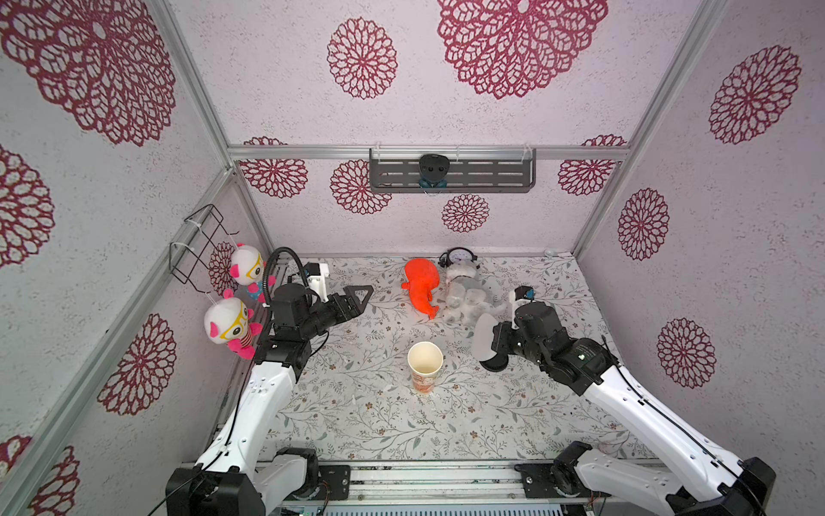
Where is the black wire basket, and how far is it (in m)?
(191, 256), 0.769 m
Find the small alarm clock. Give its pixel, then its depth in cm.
(453, 254), 121.6 cm
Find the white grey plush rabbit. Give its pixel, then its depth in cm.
(467, 301), 96.9 cm
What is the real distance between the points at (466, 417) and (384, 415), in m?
0.220
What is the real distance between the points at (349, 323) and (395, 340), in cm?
16.5
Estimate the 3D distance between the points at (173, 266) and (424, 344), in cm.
60.0
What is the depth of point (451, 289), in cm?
99.9
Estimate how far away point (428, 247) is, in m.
1.262
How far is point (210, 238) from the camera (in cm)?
83.1
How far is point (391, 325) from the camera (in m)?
1.041
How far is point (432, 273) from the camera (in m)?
1.086
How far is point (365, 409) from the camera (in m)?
0.871
